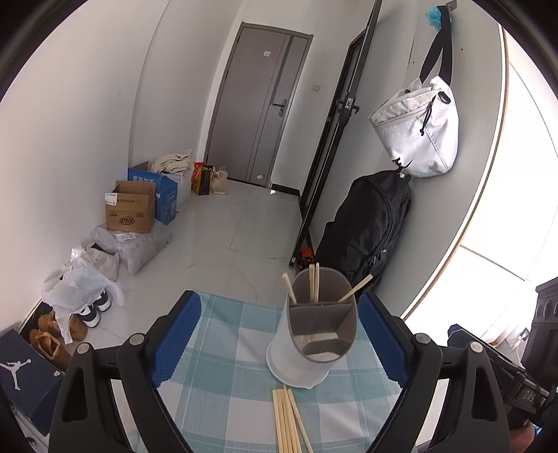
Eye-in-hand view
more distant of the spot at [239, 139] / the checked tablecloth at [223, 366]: The spot at [239, 139]
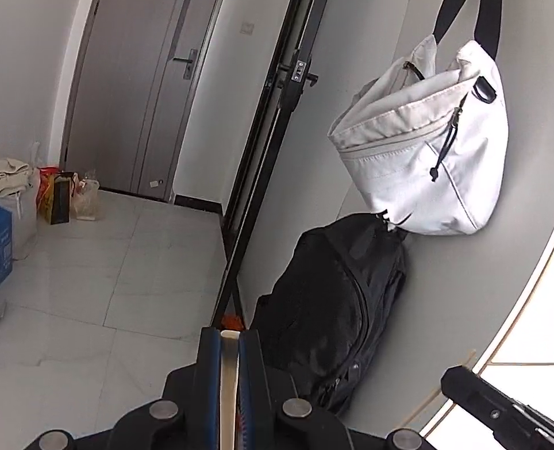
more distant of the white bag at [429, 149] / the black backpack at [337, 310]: The black backpack
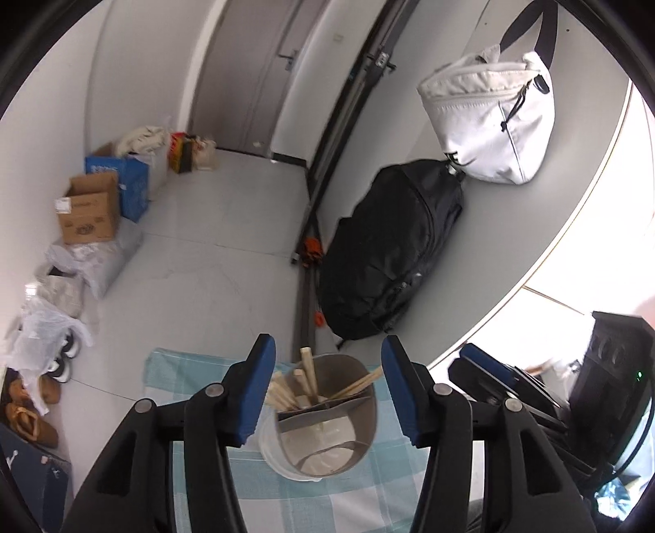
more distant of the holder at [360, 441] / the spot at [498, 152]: The spot at [498, 152]
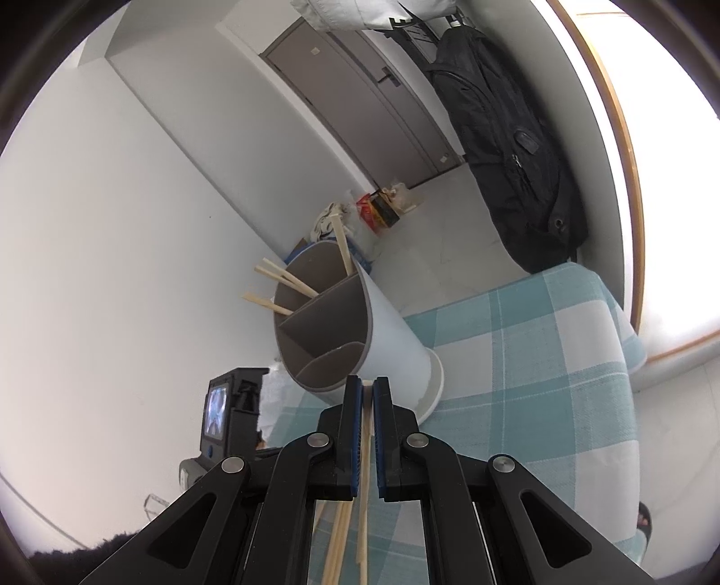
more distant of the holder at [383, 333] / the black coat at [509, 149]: The black coat
